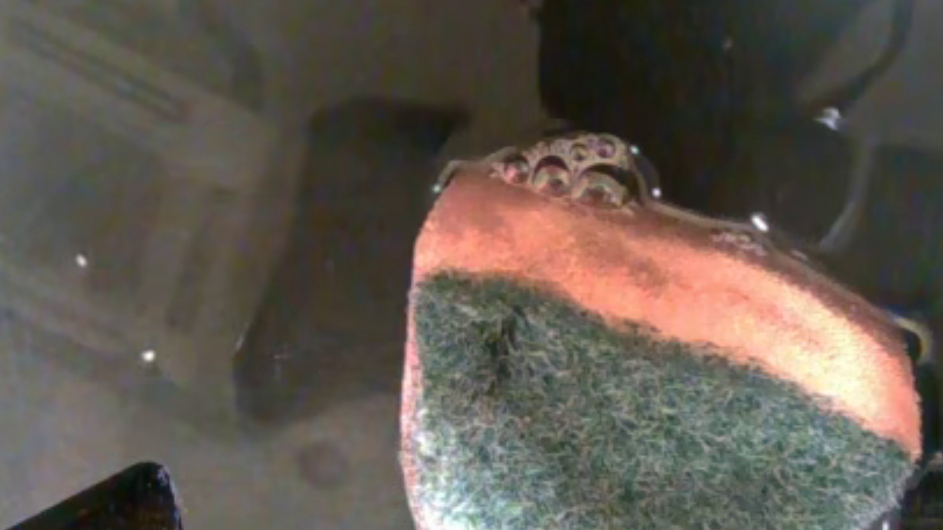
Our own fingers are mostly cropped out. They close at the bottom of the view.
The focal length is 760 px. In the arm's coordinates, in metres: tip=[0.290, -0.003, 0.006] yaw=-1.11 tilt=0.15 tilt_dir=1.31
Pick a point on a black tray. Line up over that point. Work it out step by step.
Black tray: pixel (75, 287)
Where the gripper would land: (537, 508)
Gap right in the image ≈ -0.066 m
Gap up in the image ≈ 0.023 m
Image right, in the arm's axes = (cos(yaw), sin(yaw)) = (cos(-1.11), sin(-1.11)) = (0.445, -0.896)
Image up, in the arm's axes = (-sin(yaw), cos(yaw)) = (0.896, 0.445)
Move = gap right × image right + gap up × image up = -0.066 × (0.445, -0.896) + 0.023 × (0.896, 0.445) = (-0.009, 0.069) m
Target = tip + move = (0.290, -0.003) + (-0.009, 0.069) = (0.281, 0.066) m
Length of the move = √((-0.009)² + 0.069²) = 0.070 m
Already lined up (within 0.02 m)? 0.070 ≥ 0.02, so no
